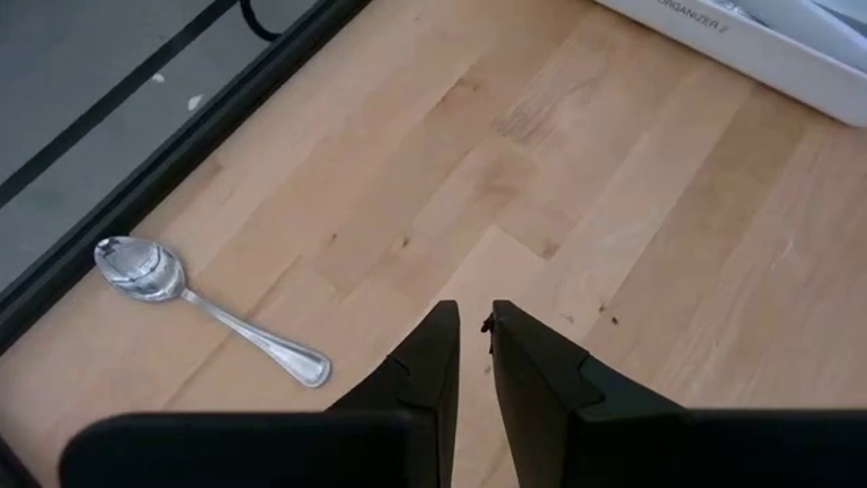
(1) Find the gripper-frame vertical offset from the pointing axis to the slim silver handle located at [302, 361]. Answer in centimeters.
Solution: 11 centimeters down
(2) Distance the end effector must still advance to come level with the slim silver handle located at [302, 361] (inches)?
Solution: approximately 6 inches
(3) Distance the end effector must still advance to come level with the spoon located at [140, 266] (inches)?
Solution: approximately 7 inches
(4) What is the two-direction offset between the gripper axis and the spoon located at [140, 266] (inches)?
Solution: 8 inches left; 2 inches down
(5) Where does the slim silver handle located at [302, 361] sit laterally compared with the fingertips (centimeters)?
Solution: 10 centimeters left
